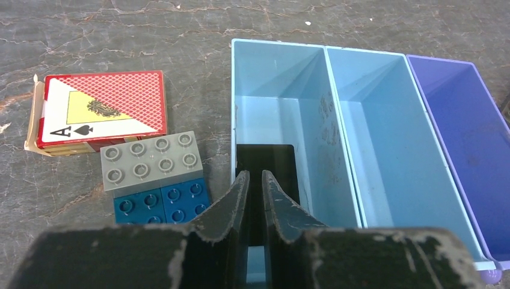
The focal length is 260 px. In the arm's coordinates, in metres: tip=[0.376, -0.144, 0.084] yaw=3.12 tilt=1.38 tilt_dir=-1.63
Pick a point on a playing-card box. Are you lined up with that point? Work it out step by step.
Playing-card box: at (98, 111)
Where the gripper would land if lowered straight down: (240, 209)
Error right in the picture ~ -0.117 m
Error up in the picture ~ 0.067 m
Picture right, in the arm's axes = (cos(yaw), sin(yaw)) = (cos(3.12), sin(3.12)) = (-1.000, 0.022)
Picture up, in the arm's axes = (-sin(yaw), cos(yaw)) = (-0.022, -1.000)
Move = error right * picture right + error up * picture up = -0.117 * (-1.000, 0.022) + 0.067 * (-0.022, -1.000) = (0.116, -0.070) m
New position = tip + move = (0.376, -0.144) + (0.116, -0.070) = (0.492, -0.214) m
Length of the move = sqrt(0.116**2 + (-0.070)**2) = 0.135 m
Lined up (within 0.02 m)? 0.135 >= 0.02, so no
